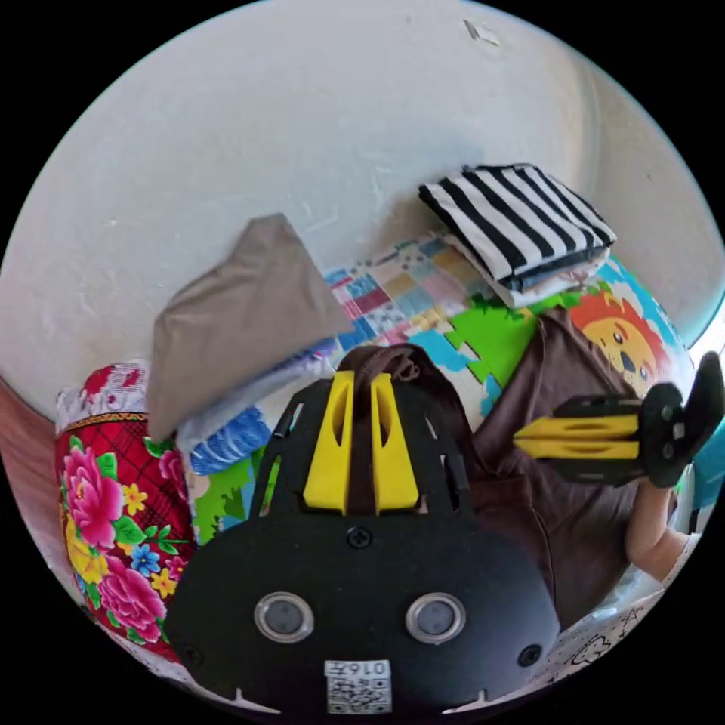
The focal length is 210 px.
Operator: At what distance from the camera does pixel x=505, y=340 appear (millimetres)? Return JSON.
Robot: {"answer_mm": 372}
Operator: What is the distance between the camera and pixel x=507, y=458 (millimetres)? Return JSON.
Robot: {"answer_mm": 265}
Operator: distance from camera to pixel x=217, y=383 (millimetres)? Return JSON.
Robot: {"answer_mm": 286}
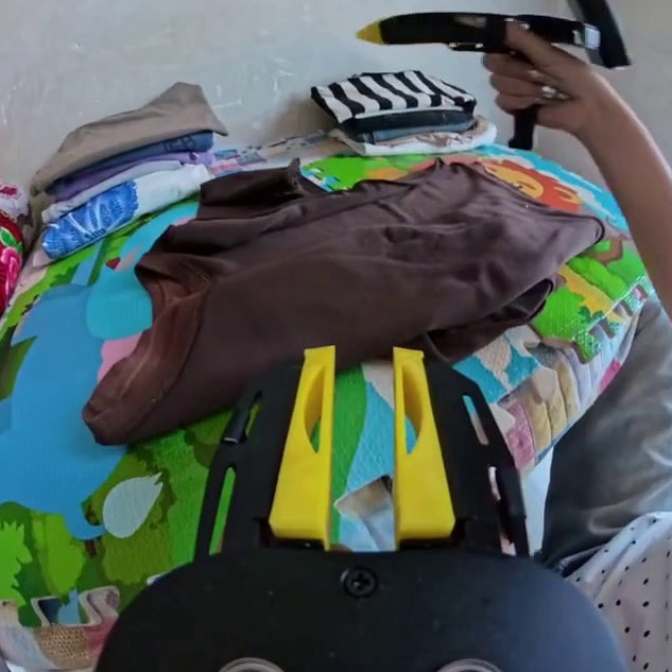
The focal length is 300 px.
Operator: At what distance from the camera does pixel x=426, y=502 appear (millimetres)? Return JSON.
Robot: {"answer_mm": 62}
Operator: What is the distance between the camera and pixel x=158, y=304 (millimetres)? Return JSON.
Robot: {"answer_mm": 348}
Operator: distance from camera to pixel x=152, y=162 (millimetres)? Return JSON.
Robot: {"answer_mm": 531}
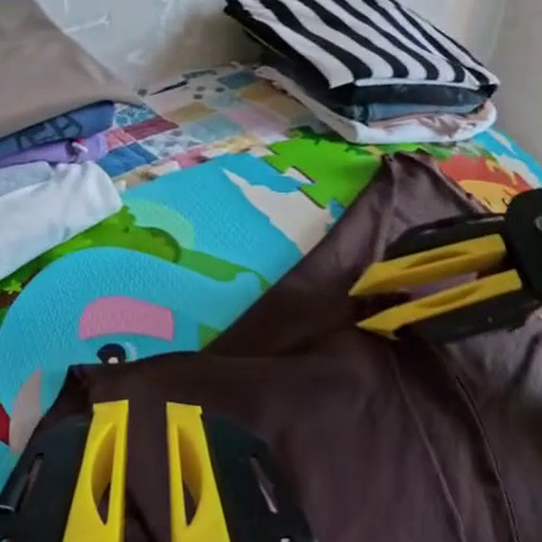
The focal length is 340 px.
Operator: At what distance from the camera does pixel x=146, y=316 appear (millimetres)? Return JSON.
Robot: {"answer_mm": 319}
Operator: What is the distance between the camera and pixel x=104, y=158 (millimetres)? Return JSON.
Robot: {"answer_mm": 503}
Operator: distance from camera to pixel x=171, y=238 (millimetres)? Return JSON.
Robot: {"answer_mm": 392}
